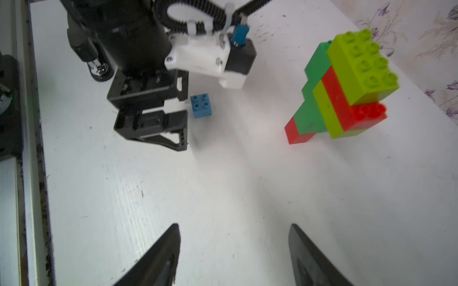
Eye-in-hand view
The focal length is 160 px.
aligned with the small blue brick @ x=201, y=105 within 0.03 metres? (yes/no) no
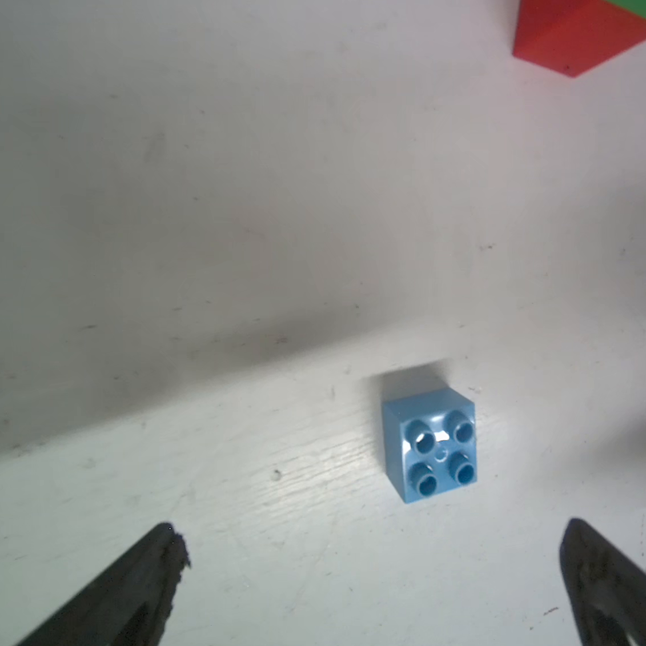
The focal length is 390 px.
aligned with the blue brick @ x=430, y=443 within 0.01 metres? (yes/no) no
